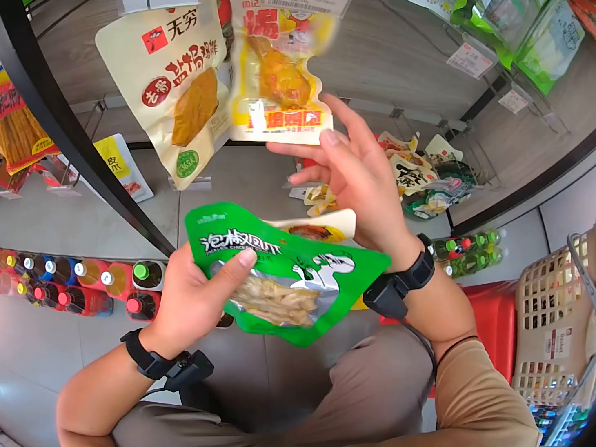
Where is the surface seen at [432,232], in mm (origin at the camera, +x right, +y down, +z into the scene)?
(471, 39, 786)

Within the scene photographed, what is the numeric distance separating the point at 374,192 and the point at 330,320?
0.169m

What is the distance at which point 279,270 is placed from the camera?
25.7cm

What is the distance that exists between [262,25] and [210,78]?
0.296 ft

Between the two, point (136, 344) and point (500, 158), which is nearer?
point (136, 344)

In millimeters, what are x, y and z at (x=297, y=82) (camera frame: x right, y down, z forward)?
(2, -147, 234)

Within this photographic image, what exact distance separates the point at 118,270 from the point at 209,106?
0.476m

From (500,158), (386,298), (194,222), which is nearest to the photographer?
(194,222)

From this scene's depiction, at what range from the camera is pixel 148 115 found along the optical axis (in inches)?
7.01

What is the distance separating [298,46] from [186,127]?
15.0cm

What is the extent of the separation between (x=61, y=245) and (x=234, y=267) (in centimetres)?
60.6

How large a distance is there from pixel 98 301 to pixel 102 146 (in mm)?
384

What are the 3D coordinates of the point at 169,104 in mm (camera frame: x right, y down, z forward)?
(-116, -107, 186)

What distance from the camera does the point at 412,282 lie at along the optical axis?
0.268 m

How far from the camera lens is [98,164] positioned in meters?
0.172

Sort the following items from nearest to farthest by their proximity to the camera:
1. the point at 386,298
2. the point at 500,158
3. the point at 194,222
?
the point at 194,222
the point at 386,298
the point at 500,158

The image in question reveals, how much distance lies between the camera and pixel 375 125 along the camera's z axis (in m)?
0.543

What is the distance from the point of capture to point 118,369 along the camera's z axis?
0.185 m

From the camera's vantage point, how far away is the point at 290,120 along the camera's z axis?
259 mm

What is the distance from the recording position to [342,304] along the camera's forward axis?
0.271 m

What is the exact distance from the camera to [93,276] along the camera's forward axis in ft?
1.473

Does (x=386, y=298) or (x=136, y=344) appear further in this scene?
(x=386, y=298)
